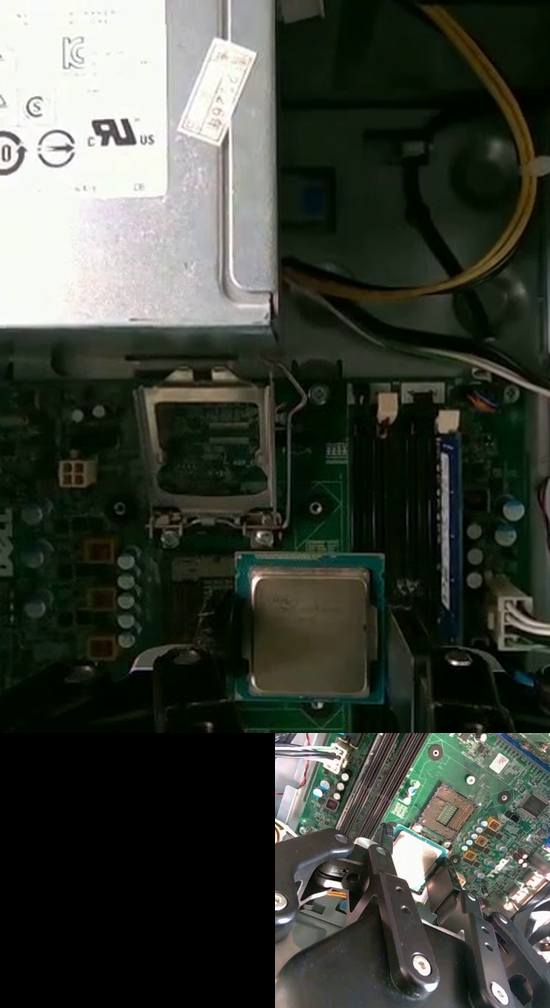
The estimated distance from the green motherboard @ (491, 782) to the point at (292, 897) is 8 inches.
The estimated distance from the open cpu socket @ (447, 811) to the point at (395, 872) is 5 inches.
The estimated distance from the point at (532, 900) to the point at (368, 804) is 7 inches.
The estimated distance from the point at (518, 755) to the point at (337, 963) is 8 inches.
Along the camera's viewing axis, the open cpu socket @ (447, 811) is 8 inches out.
In the comparison between the point at (532, 900) and the point at (337, 963), the closer to the camera is the point at (337, 963).
The point at (518, 755) sits deeper in the scene than the point at (478, 995), by 5 inches.
